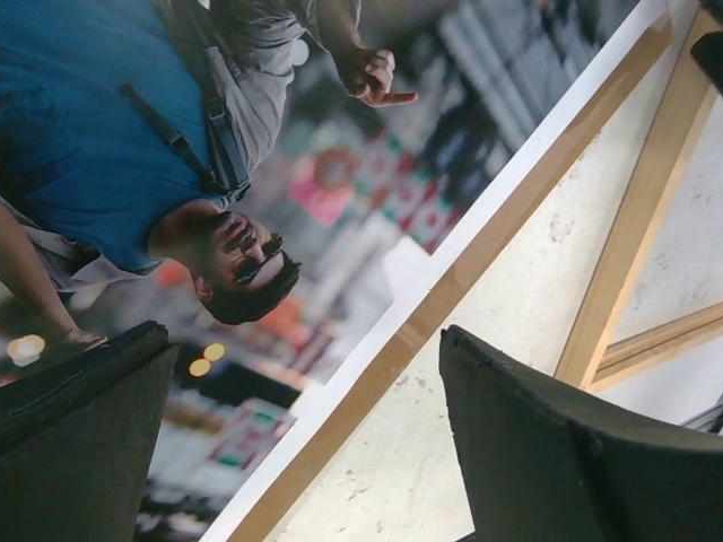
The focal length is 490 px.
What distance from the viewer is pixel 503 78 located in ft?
0.706

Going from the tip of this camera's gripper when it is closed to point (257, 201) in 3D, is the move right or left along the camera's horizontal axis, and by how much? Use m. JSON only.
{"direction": "left", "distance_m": 0.020}

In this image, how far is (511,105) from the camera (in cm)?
22.5

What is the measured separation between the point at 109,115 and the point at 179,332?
83 millimetres

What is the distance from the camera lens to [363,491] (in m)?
0.318

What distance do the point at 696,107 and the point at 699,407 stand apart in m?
0.535

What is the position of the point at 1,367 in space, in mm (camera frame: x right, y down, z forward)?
(-120, 32, 151)

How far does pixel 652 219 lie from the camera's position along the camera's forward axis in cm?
31.8

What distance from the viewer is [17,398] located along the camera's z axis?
0.264ft

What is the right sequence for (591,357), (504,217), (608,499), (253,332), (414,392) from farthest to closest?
1. (591,357)
2. (414,392)
3. (504,217)
4. (253,332)
5. (608,499)

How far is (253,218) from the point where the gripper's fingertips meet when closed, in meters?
0.054

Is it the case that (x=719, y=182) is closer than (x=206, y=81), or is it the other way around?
(x=206, y=81)

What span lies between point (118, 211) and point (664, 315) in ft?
1.542

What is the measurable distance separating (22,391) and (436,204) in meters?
0.182

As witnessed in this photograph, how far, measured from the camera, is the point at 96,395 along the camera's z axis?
0.312ft

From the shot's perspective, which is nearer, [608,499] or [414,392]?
[608,499]

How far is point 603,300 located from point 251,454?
25.8 centimetres

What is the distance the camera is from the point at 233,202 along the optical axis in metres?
0.172

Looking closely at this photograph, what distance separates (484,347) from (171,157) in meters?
0.111

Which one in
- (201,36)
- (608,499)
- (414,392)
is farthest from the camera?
(414,392)

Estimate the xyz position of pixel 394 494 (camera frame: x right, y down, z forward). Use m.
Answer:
(0.023, 0.156, 0.342)

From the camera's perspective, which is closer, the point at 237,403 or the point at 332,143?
the point at 332,143

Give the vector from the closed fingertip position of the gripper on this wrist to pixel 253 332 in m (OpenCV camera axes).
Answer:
(-0.028, 0.007, 0.055)

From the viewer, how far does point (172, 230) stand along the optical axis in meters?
0.164

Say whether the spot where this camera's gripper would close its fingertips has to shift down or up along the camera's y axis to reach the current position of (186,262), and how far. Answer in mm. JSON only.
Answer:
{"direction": "up", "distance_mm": 22}

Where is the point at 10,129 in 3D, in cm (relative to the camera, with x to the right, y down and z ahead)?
(-9.6, -3.9, 12.5)

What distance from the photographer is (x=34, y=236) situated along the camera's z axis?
5.51 inches
